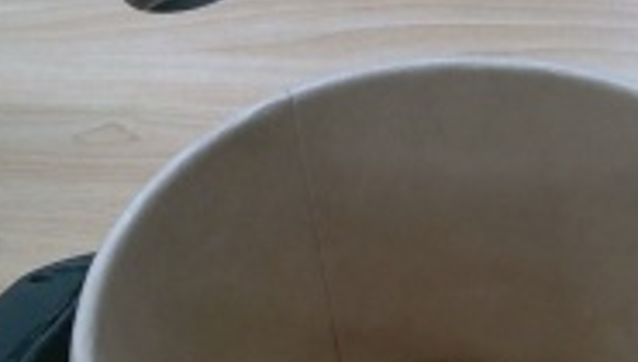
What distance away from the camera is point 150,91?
25.3 centimetres

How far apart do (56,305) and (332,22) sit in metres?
0.21

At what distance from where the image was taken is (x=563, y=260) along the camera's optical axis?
103 millimetres

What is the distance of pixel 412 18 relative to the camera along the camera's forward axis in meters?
0.27

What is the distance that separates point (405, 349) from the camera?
0.427 ft

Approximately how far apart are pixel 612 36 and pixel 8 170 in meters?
0.20

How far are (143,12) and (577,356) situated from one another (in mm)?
231

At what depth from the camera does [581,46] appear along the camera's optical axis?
0.803 ft

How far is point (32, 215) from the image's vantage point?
0.698 ft

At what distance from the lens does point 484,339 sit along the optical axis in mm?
126

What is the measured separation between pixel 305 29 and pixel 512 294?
0.18 meters

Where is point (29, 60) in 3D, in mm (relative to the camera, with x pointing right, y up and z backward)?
(-104, 43, -278)

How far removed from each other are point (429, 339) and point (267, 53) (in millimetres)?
156

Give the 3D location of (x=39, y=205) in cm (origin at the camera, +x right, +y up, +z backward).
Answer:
(-7.9, -0.7, -21.5)

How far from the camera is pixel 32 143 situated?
0.24 metres

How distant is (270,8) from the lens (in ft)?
0.94

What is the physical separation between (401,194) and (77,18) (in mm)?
229

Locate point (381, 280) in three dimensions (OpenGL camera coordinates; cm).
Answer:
(1.0, -1.6, -11.6)
